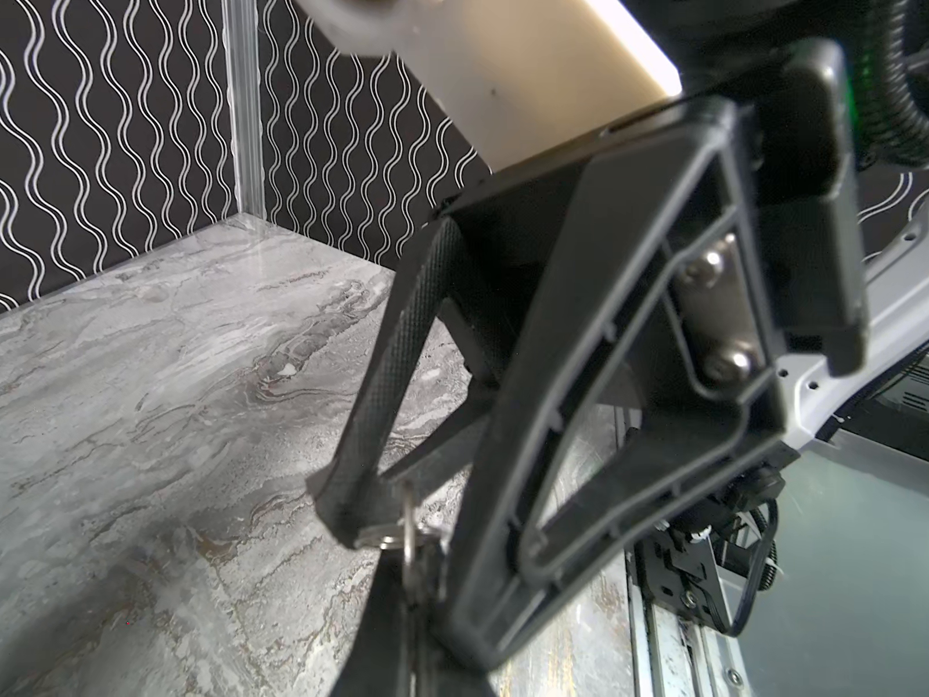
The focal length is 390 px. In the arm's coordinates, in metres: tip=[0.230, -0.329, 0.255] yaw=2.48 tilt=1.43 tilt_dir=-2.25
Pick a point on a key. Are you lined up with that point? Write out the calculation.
Key: at (374, 538)
Spot straight below the gripper: (414, 551)
Offset right in the picture ≈ -0.011 m
Offset up in the picture ≈ -0.002 m
Picture right, in the arm's axes = (cos(yaw), sin(yaw)) = (cos(2.48), sin(2.48)) = (-0.789, 0.614)
Picture up, in the arm's axes = (-sin(yaw), cos(yaw)) = (-0.614, -0.789)
Move = offset right * picture right + offset up * picture up = -0.011 * (-0.789, 0.614) + (-0.002) * (-0.614, -0.789) = (0.010, -0.005) m
Target = tip + move = (0.230, -0.329) + (0.010, -0.005) = (0.240, -0.334) m
Distance to move = sqrt(0.010^2 + (-0.005)^2) = 0.011 m
Lined up (within 0.02 m)? 0.011 < 0.02, so yes
